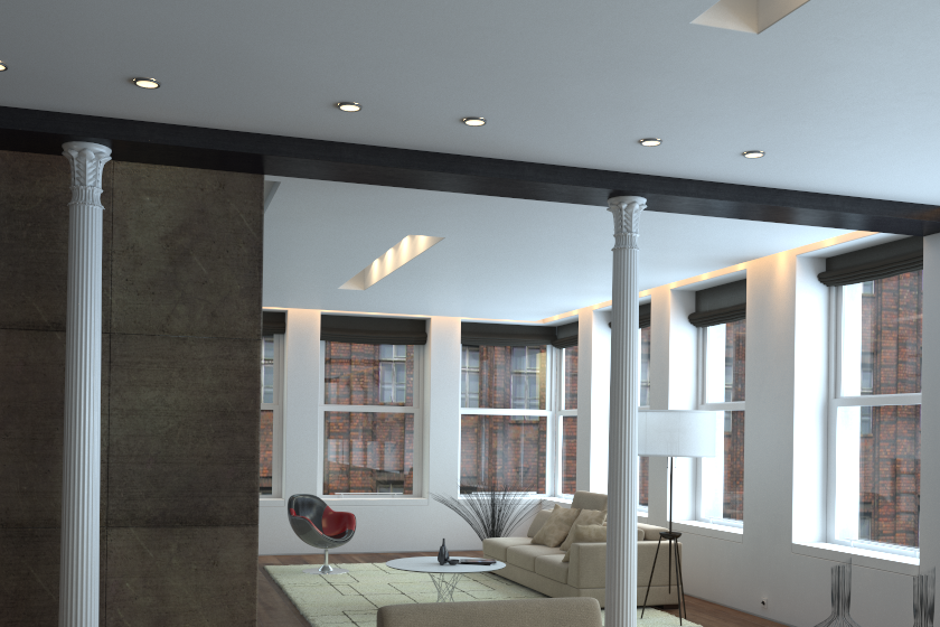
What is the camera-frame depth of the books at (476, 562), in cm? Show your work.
Edge pixels: (458, 561), (498, 563)
Actual size across the view ≈ 33.9 cm
Size in pixels = √((498 − 458)² + (563 − 561)²) = 40 px
Focal length ≈ 990 px
Distance from the camera = focal length × actual size ÷ size in pixels = 990 × 33.9 ÷ 40 = 839.0 cm
